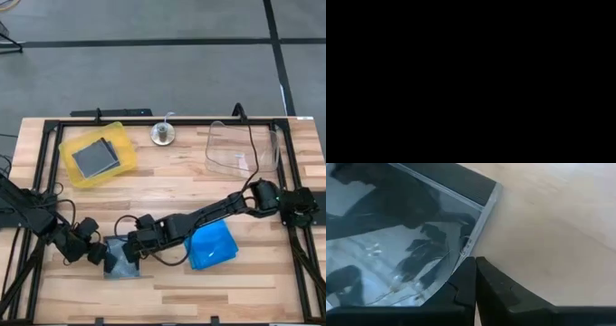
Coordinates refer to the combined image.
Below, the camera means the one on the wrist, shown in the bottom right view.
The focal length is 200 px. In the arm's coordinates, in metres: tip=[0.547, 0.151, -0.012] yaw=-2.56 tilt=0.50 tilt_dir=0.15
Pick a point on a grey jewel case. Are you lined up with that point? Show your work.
Grey jewel case: at (393, 235)
Spot straight below the gripper: (475, 265)
Gap right in the picture: about -0.054 m
Gap up in the picture: about 0.013 m
Picture right, in the arm's axes = (cos(yaw), sin(yaw)) = (cos(-2.56), sin(-2.56)) = (-0.836, -0.549)
Picture up, in the arm's axes = (-sin(yaw), cos(yaw)) = (0.549, -0.836)
Move = gap right * picture right + gap up * picture up = -0.054 * (-0.836, -0.549) + 0.013 * (0.549, -0.836) = (0.052, 0.019) m
Target = tip + move = (0.547, 0.151) + (0.052, 0.019) = (0.599, 0.170) m
Distance to move = sqrt(0.052^2 + 0.019^2) = 0.055 m
Lined up (within 0.02 m)? 0.055 >= 0.02, so no
